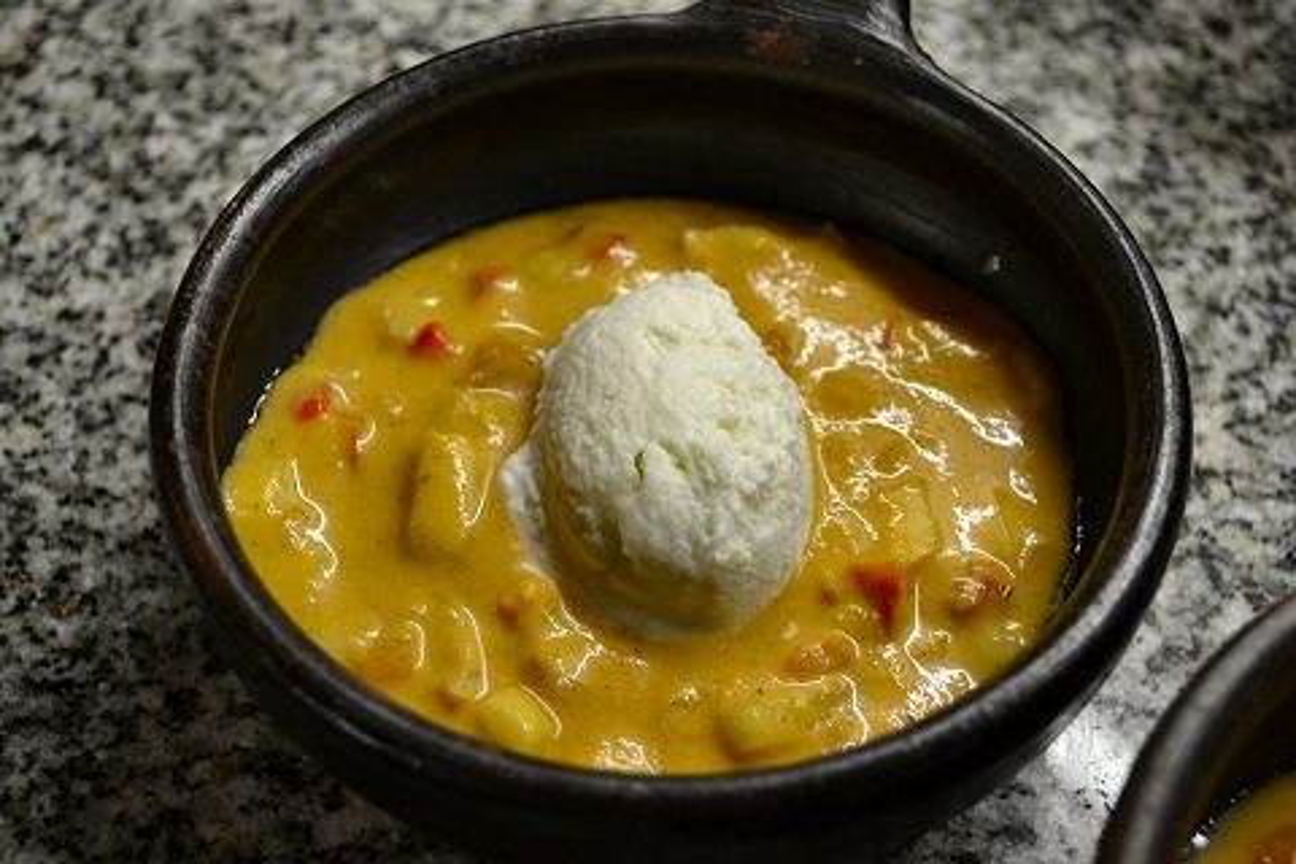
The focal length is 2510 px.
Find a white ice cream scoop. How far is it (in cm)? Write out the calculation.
Position in the image: (665, 463)
Edge pixels: (649, 284), (681, 635)
Size in pixels = √((681 − 649)² + (635 − 284)²) = 352 px
Physical size ≈ 5.7 cm
Depth = focal length × physical size / size in pixels = 2510 × 5.7 / 352 = 40.6 cm
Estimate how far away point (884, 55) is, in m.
0.438
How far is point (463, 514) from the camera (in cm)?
41.2
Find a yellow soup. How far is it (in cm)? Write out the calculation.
Position in the image: (517, 638)
Edge pixels: (225, 484), (1067, 500)
Size in pixels = √((1067 − 225)² + (500 − 484)²) = 842 px
Physical size ≈ 14.1 cm
Depth = focal length × physical size / size in pixels = 2510 × 14.1 / 842 = 42.0 cm
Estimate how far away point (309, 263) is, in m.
0.435
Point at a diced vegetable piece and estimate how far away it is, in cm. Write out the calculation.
Position in the image: (784, 716)
Edge pixels: (722, 738), (851, 692)
Size in pixels = √((851 − 722)² + (738 − 692)²) = 137 px
Physical size ≈ 2.1 cm
Depth = focal length × physical size / size in pixels = 2510 × 2.1 / 137 = 38.5 cm
